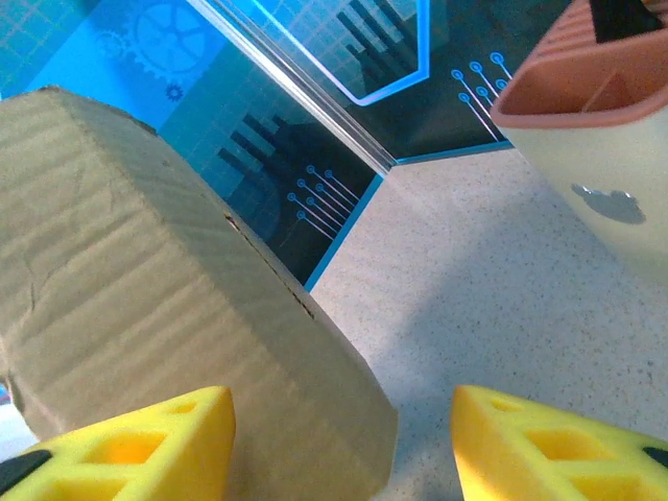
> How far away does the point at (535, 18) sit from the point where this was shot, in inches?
17.4 inches
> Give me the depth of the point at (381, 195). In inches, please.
33.2 inches
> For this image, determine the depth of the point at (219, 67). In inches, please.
30.6 inches
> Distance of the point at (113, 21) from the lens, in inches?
27.3 inches
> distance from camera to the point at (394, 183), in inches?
32.8 inches
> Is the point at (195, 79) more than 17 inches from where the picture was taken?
yes
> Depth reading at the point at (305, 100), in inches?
33.1 inches
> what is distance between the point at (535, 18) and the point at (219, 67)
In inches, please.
22.2 inches
